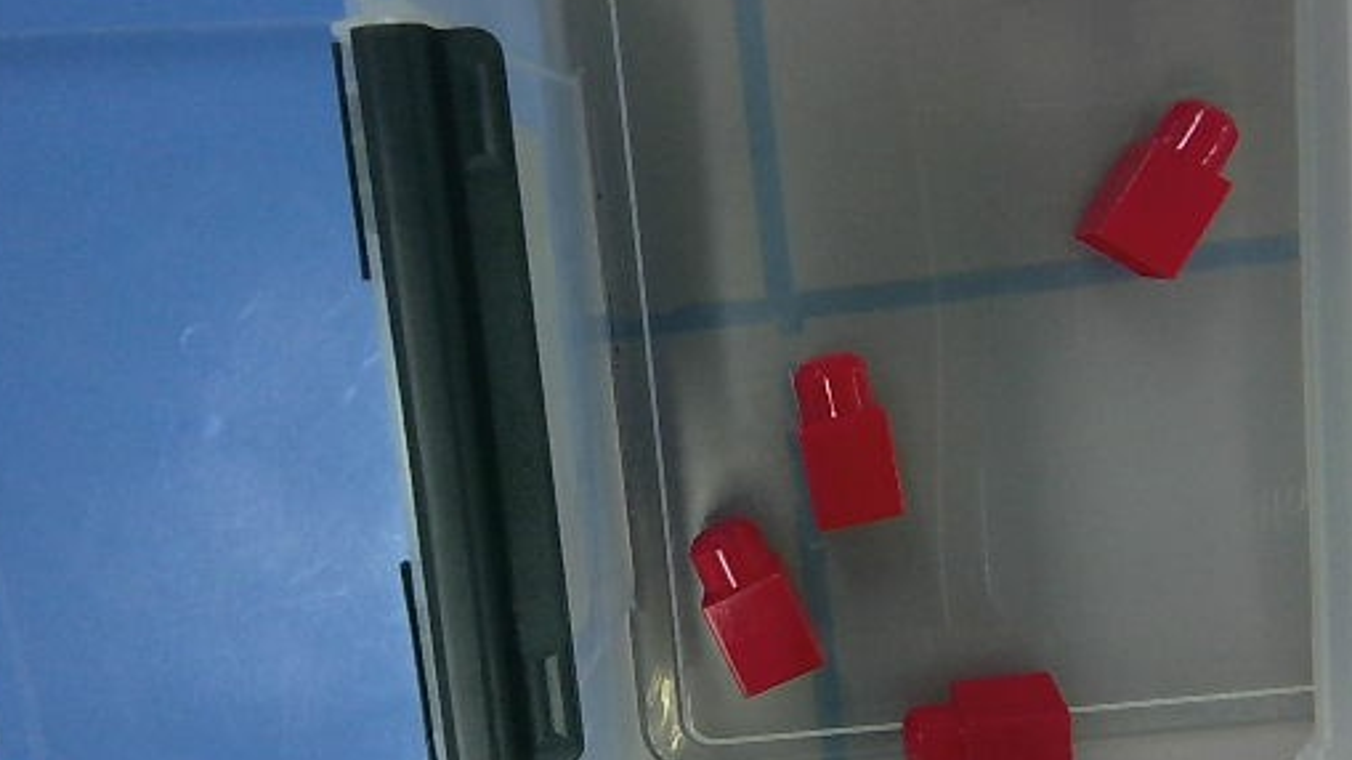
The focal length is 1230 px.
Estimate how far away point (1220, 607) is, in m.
0.46
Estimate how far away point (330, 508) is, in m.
0.45
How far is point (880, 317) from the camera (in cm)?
44.4
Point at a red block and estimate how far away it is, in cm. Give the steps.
Position in the image: (1154, 211)
Edges: (1120, 262), (1216, 106)
Size in pixels = sqrt((1216 - 1120)**2 + (262 - 106)**2) = 183 px
Physical size ~ 6.0 cm
Distance from the camera = focal length * physical size / size in pixels = 1230 * 6.0 / 183 = 40.3 cm
